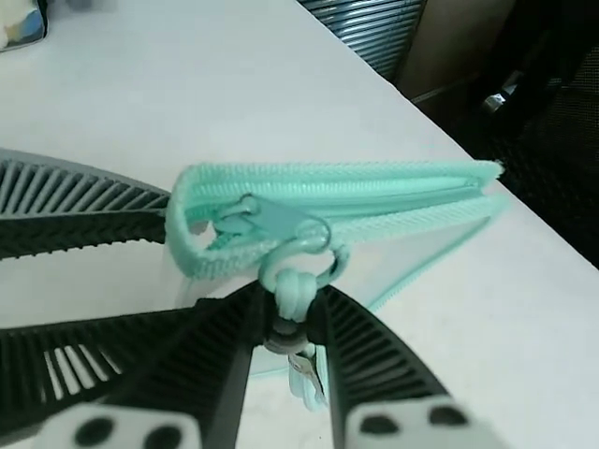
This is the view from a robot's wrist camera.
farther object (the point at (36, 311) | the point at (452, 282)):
the point at (452, 282)
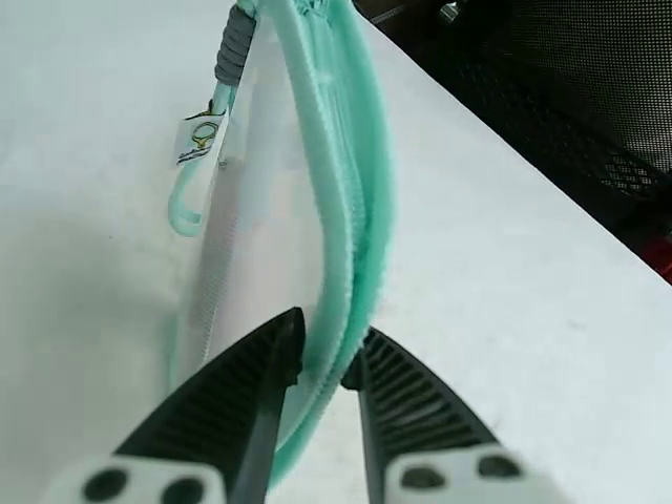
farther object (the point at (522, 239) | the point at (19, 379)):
the point at (522, 239)
